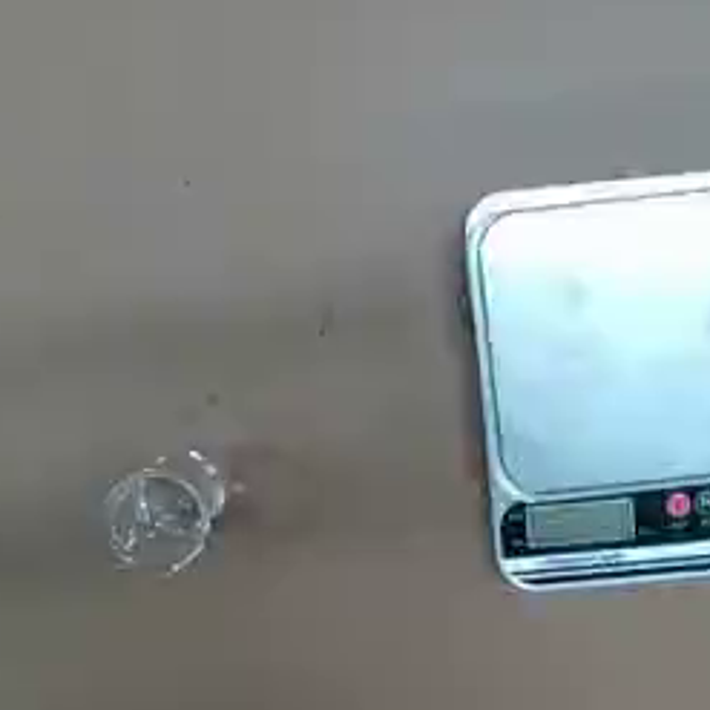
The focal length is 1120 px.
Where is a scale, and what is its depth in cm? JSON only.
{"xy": [622, 297], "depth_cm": 53.4}
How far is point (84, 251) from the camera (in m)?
0.565
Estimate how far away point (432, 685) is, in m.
0.594
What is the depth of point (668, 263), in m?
0.531
